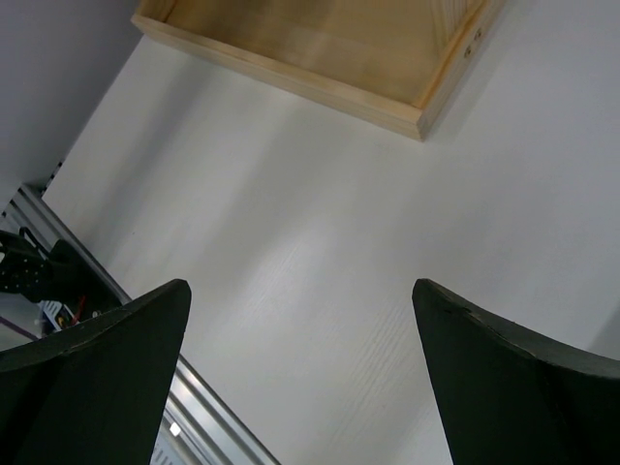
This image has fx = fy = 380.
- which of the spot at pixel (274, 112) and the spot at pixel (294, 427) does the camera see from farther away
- The spot at pixel (274, 112) is further.
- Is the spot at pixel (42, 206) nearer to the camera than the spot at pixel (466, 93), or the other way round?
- the spot at pixel (466, 93)
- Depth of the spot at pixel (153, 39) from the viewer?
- Maybe 71.1 cm.
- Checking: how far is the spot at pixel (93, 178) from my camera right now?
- Maybe 68.9 cm.
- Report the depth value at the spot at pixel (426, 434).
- 38.5 cm.
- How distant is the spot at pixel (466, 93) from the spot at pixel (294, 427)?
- The distance is about 44.4 cm.
